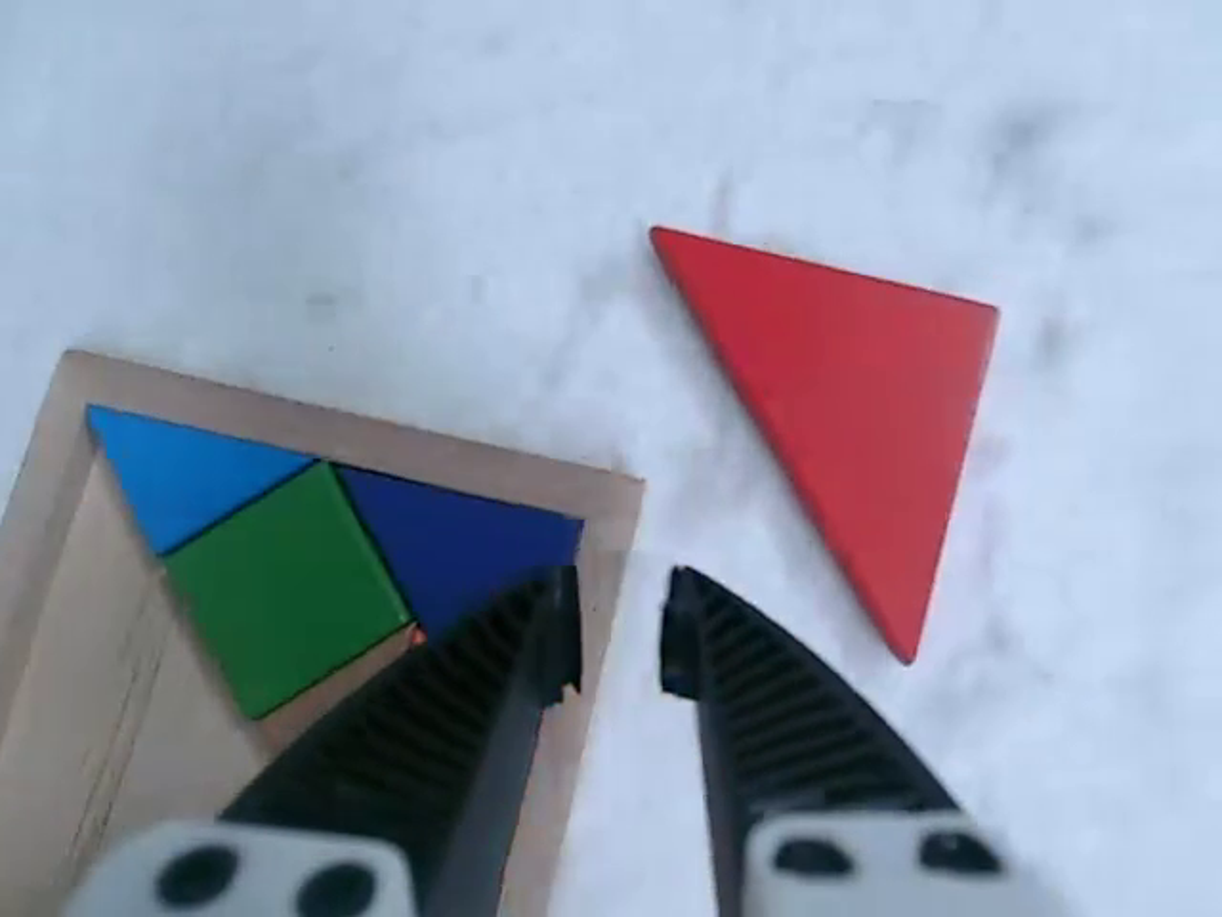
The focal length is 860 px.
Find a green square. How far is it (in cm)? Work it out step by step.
Pixel: (287, 587)
Edge pixels: (204, 641), (369, 541)
Span in the image = sqrt((369 - 204)^2 + (641 - 541)^2) = 193 px
True span ≈ 3.6 cm
Depth = focal length * true span / span in the image = 860 * 3.6 / 193 = 16.0 cm
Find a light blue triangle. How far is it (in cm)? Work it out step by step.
Pixel: (184, 476)
Edge pixels: (174, 547), (201, 429)
Span in the image = sqrt((201 - 174)^2 + (547 - 429)^2) = 121 px
True span ≈ 2.3 cm
Depth = focal length * true span / span in the image = 860 * 2.3 / 121 = 16.3 cm
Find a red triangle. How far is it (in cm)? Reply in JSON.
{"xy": [854, 371], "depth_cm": 16.9}
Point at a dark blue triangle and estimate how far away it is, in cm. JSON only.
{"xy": [451, 545], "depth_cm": 16.5}
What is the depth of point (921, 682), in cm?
16.7
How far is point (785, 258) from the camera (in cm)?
17.3
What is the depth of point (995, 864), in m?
0.07
